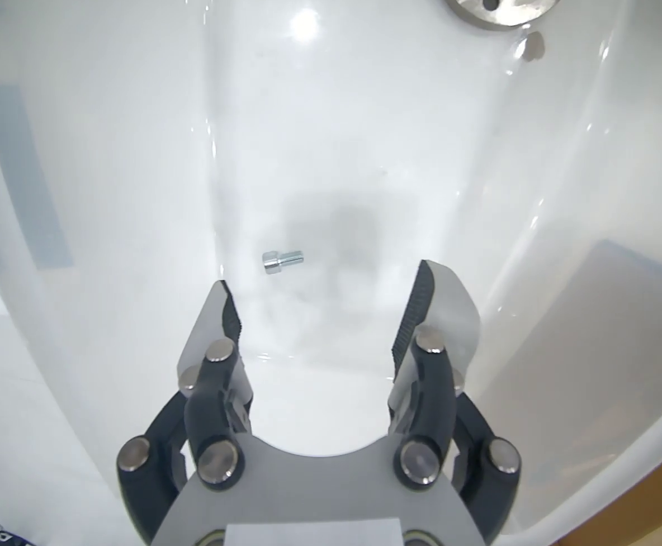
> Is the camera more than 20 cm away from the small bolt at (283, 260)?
no
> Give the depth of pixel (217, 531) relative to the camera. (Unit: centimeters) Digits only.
4.8
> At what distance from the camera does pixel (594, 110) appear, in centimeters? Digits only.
11.2
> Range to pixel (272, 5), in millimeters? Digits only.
99
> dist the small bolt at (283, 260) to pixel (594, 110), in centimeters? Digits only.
17.4
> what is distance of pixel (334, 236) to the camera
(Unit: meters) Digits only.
0.150
